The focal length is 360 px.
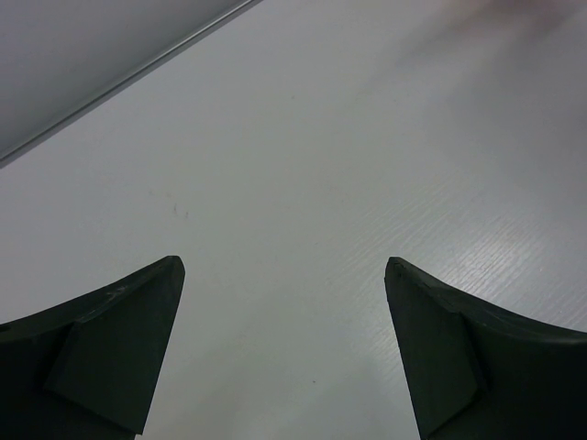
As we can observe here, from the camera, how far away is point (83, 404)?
8.1cm

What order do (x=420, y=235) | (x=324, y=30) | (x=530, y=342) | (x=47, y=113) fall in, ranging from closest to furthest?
1. (x=530, y=342)
2. (x=420, y=235)
3. (x=324, y=30)
4. (x=47, y=113)

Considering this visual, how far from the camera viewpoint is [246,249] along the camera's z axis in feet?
1.09

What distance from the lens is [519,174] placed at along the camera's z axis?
12.45 inches

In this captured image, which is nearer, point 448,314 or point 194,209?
point 448,314

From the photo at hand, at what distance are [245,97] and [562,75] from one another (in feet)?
1.09

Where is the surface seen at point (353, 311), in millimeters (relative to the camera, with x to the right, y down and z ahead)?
(47, 70, 290)

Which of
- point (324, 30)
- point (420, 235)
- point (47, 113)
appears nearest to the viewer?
point (420, 235)

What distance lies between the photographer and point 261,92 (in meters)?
0.42

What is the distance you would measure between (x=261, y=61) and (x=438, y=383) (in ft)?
1.42

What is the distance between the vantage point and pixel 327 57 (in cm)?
42.6

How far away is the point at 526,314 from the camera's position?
26.5 centimetres

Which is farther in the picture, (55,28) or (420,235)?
(55,28)

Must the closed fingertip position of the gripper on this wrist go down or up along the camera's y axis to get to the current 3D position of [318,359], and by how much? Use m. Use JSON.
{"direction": "down", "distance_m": 0.089}

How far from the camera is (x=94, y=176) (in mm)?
407

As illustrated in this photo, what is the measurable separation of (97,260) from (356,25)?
0.40m

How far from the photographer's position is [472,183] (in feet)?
1.05

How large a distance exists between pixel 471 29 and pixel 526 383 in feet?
1.49

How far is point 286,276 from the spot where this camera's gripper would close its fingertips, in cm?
16.6

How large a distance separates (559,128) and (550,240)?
0.386 ft

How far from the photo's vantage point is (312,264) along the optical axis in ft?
1.03

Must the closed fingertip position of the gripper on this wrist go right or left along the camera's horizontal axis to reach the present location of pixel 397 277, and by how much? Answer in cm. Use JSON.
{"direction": "right", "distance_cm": 4.3}

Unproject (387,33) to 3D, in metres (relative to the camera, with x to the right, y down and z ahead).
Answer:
(0.110, -0.229, 0.426)

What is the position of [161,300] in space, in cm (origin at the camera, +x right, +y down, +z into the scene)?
(-4.8, 2.7, 12.9)

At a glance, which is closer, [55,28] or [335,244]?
[335,244]

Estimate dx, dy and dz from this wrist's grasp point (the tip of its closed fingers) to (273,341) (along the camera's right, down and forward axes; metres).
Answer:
(-0.012, 0.078, 0.141)

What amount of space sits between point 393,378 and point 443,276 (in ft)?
0.29
